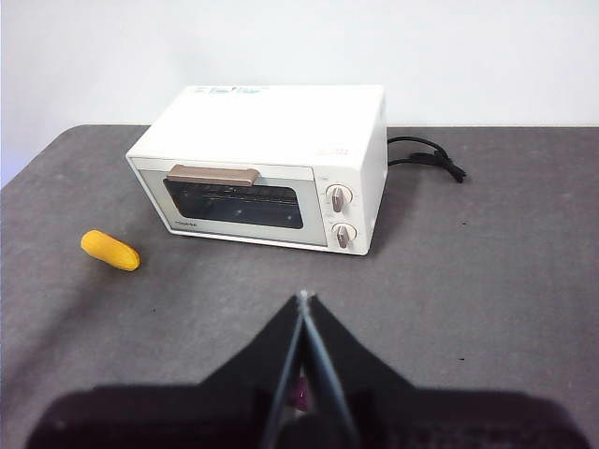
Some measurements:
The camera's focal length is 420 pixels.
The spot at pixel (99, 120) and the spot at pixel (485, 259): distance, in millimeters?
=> 1002
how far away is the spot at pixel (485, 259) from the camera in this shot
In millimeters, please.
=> 652
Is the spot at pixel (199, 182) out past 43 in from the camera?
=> No.
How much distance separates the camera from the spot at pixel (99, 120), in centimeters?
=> 112.1
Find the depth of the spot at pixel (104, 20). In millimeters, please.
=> 908
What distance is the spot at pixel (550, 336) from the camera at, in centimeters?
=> 55.2
